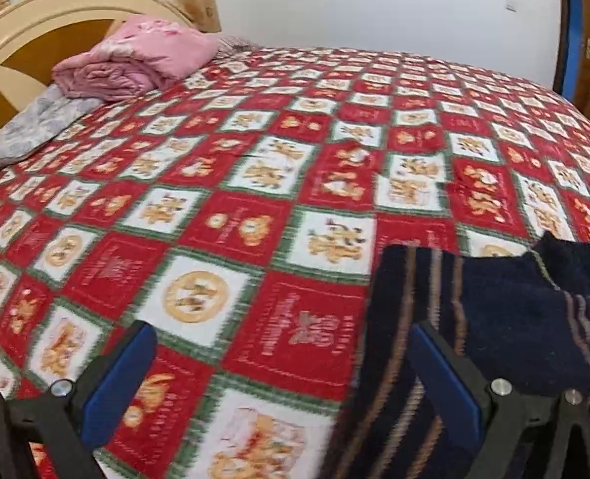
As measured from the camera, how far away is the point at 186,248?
10.83 inches

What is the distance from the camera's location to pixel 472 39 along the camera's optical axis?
58.13 inches

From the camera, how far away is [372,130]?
18.28 inches

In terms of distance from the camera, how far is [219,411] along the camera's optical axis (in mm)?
169

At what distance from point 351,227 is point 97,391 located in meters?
0.264

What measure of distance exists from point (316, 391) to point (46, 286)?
293 millimetres

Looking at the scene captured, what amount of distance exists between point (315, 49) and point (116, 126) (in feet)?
3.220

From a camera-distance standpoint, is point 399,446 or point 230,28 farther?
point 230,28

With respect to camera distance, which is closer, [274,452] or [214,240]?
[274,452]

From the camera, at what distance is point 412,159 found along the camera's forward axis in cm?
38.9

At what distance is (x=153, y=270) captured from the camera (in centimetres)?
25.5

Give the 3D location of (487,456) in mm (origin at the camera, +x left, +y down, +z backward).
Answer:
(-42, 46, -42)

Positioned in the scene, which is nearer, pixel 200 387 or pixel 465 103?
pixel 200 387

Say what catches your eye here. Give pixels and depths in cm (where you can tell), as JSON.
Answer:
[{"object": "bundled pink blanket", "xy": [136, 58], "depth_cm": 73.0}, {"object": "navy striped sweater", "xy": [511, 335], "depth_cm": 16.9}, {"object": "pale flowered cloth", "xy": [27, 128]}, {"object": "checked bedspread", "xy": [210, 246], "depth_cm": 27.7}]

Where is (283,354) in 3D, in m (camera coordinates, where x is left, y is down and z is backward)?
(0.007, 0.080, -0.200)

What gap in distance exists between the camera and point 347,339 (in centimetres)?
20.6

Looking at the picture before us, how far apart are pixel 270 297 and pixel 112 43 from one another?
3.426ft

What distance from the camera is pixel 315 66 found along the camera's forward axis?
84.6 centimetres
